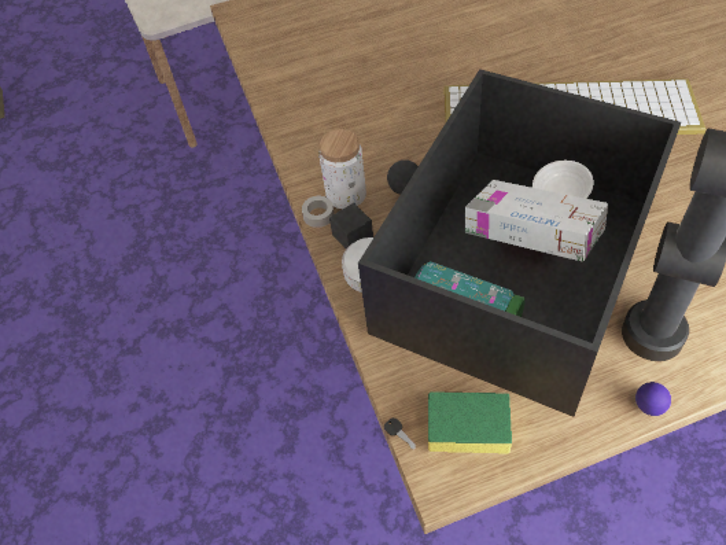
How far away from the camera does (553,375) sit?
34.66 inches

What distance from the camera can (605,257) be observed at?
1.074 m

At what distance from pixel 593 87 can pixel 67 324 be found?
1557 mm

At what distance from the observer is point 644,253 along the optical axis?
1.077 meters

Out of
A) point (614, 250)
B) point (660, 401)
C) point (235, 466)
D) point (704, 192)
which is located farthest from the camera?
point (235, 466)

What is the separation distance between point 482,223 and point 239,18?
2.623 feet

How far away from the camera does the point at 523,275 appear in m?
1.067

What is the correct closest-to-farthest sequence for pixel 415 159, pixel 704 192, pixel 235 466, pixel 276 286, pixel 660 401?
pixel 704 192, pixel 660 401, pixel 415 159, pixel 235 466, pixel 276 286

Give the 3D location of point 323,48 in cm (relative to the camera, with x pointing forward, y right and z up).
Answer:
(142.0, -7.8, 43.9)

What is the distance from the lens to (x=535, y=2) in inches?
57.41

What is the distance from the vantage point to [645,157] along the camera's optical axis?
41.71 inches

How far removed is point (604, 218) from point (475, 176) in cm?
26.7

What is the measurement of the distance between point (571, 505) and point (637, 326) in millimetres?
854

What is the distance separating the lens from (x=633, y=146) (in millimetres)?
1055

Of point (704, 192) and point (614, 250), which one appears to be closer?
point (704, 192)

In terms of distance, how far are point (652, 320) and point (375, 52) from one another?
762mm

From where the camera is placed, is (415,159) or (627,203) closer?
(627,203)

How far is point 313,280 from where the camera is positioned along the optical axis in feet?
6.900

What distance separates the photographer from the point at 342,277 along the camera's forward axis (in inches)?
43.07

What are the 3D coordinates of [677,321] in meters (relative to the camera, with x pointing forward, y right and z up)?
(0.923, 0.403, -0.063)

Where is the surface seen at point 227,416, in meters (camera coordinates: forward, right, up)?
(1.875, -0.347, -0.368)

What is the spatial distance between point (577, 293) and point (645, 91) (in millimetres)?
449
